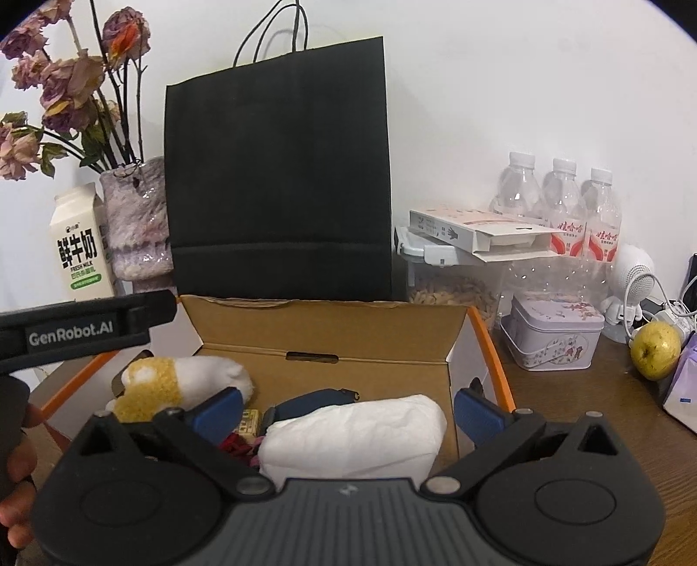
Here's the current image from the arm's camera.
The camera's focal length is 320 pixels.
Q1. How much distance separates the camera from the surface at x=507, y=457 in inches?
A1. 2.5 inches

Q2. Between the surface at x=177, y=350 and the surface at x=548, y=446, which is nearer the lens?
A2. The surface at x=548, y=446

Q3. Estimate the distance that separates the surface at x=507, y=457 and the surface at x=427, y=215. I need it in inches.
A3. 11.7 inches

Q4. Which of the surface at x=350, y=110 and the surface at x=427, y=215 is the camera farther from?
A4. The surface at x=427, y=215

Q5. Please estimate how far the surface at x=194, y=235 lies from the surface at x=169, y=359. I need it in inches.
A5. 5.9 inches

Q6. If I'm looking through this camera, how far away is the surface at x=169, y=359 in inches?
A6. 10.1 inches

Q7. depth of the surface at x=194, y=235
I need it in inches.
A7. 13.0 inches

Q8. Could you work out the distance between the surface at x=177, y=350 and the surface at x=548, y=446 in inches?
A8. 14.3 inches

